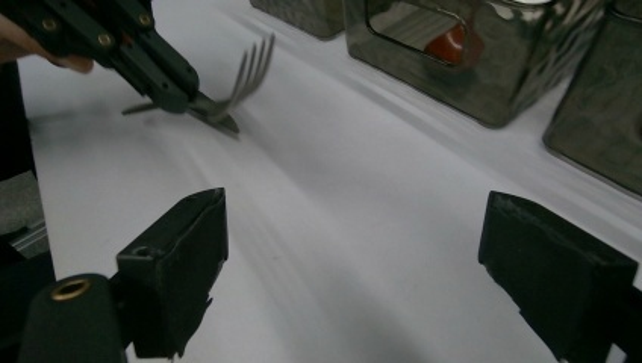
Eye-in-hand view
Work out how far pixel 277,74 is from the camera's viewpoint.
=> 28.4 cm, roughly.
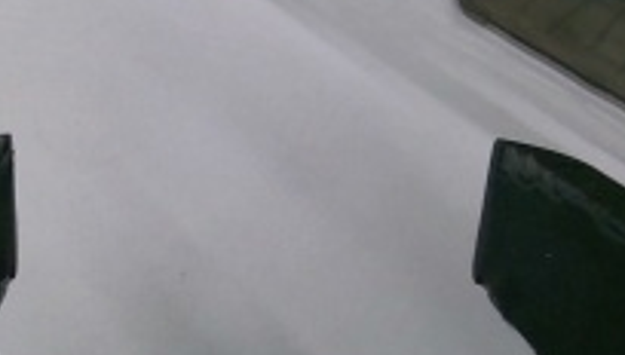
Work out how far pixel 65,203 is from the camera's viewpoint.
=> 16.2 cm, roughly.
